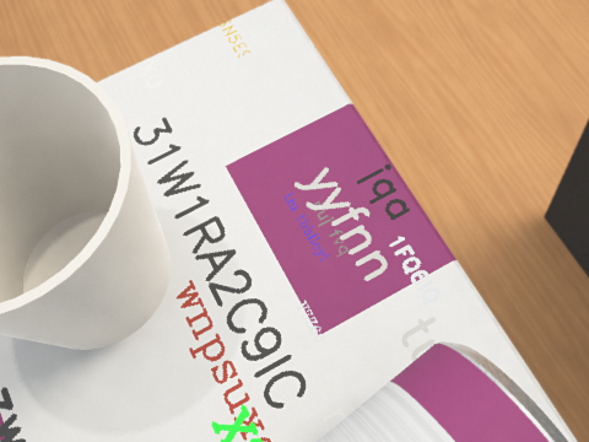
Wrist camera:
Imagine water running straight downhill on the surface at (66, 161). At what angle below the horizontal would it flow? roughly 81 degrees
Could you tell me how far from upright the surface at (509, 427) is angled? roughly 86 degrees
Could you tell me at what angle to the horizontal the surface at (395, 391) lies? roughly 59 degrees
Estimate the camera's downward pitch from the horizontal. roughly 65 degrees
